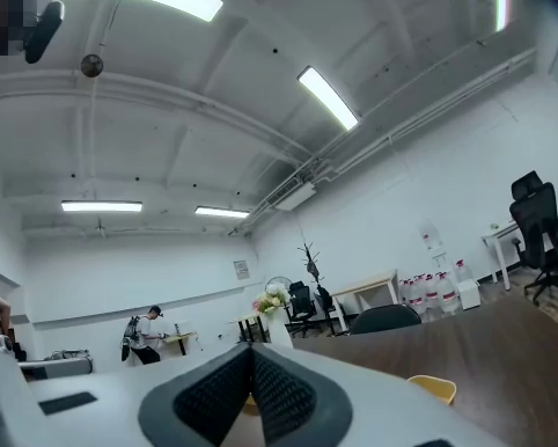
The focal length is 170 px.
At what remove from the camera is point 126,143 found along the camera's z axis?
71.02 inches

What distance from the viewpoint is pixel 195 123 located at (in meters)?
1.996

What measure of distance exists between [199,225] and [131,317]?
96.00 inches

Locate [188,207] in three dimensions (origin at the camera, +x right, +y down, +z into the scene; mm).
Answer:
(-1867, -375, 3370)

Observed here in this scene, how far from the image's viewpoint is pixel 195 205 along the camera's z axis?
338.8 cm

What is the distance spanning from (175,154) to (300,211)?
2876 millimetres

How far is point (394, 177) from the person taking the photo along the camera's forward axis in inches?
114.85

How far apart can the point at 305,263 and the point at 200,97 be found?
141.30 inches

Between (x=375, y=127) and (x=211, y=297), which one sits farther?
(x=211, y=297)

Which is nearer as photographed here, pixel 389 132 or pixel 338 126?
pixel 389 132

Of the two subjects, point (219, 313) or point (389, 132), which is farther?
point (219, 313)

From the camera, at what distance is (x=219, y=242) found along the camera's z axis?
4.369 m

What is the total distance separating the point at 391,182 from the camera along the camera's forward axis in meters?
2.940

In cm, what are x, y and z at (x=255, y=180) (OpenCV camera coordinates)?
(-48.8, -92.6, 370.5)

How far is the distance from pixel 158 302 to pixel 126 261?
1.040m

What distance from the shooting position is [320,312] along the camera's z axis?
135.42 inches

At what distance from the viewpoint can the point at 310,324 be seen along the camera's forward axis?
3.354m

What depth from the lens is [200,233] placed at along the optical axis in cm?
409.7

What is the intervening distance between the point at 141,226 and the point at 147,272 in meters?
0.944

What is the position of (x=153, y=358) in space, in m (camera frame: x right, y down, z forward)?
(-2.153, 2.275, 1.979)

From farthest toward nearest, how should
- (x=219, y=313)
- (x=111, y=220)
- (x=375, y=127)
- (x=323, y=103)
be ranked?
(x=219, y=313) > (x=375, y=127) > (x=111, y=220) > (x=323, y=103)

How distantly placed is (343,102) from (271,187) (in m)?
2.458

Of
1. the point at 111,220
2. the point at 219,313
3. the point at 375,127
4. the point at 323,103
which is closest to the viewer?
the point at 323,103
